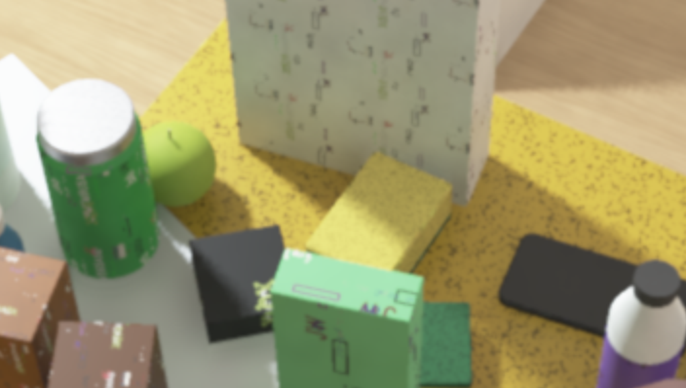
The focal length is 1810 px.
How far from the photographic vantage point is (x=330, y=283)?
1154mm

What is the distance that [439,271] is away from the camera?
4.558ft

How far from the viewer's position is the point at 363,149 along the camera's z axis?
1418 mm

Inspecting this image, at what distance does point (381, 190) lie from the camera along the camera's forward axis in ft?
4.55

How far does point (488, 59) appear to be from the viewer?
1.34 meters

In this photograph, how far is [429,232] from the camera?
4.546 feet

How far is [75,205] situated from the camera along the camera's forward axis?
1.31m

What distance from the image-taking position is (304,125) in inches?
56.01
